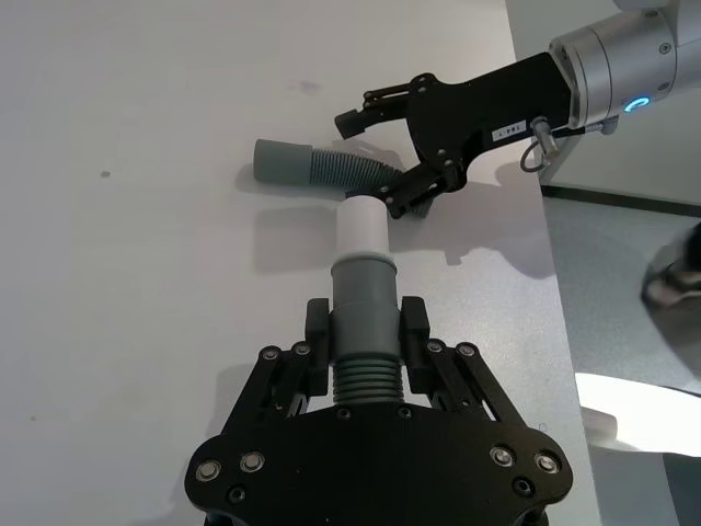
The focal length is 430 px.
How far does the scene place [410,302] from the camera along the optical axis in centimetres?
16.9

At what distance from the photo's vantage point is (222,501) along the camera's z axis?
0.310 feet

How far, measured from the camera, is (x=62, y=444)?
17.8 centimetres

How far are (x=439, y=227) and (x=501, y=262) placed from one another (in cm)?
5.1

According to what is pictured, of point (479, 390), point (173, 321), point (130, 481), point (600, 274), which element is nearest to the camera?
point (479, 390)

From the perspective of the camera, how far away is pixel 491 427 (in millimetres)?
112

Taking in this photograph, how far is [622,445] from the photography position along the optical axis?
2.499 ft

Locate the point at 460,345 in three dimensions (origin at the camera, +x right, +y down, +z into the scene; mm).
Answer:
(40, 29, 155)

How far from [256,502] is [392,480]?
0.031 metres

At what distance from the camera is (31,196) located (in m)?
0.242

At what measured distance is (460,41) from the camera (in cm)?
48.6

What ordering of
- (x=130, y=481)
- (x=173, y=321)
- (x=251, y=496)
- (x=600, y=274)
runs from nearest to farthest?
(x=251, y=496) < (x=130, y=481) < (x=173, y=321) < (x=600, y=274)

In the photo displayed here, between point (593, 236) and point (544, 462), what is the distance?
5.574ft

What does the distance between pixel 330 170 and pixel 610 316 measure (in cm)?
142.8

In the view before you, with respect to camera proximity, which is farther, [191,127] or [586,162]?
[586,162]

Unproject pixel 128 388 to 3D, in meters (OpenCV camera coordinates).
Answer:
(-0.102, 0.058, 0.198)

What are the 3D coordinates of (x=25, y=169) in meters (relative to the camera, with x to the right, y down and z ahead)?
(-0.192, -0.056, 0.252)

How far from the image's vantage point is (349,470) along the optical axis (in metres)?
0.101

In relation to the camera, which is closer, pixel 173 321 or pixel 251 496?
pixel 251 496

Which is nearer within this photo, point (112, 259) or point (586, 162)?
point (112, 259)

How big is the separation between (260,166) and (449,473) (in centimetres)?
22.6

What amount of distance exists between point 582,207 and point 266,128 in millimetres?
1615

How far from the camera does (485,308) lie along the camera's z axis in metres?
0.288
